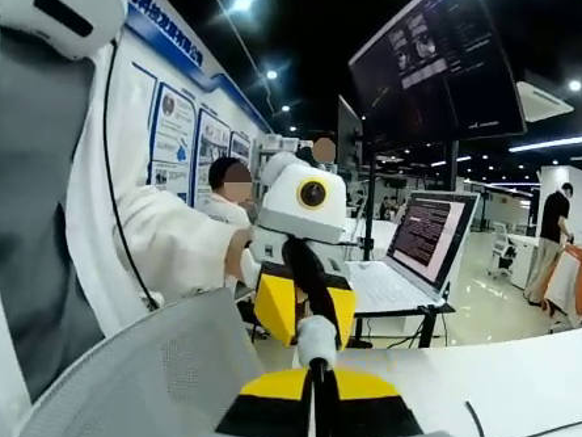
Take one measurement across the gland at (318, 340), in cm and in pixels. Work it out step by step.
Physical span ≈ 1.9 cm
Edge pixels: (296, 340), (334, 340)
Span in the image = 334 − 296 = 38 px
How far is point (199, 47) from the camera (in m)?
2.052
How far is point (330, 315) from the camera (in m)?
0.160
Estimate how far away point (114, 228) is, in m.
0.242
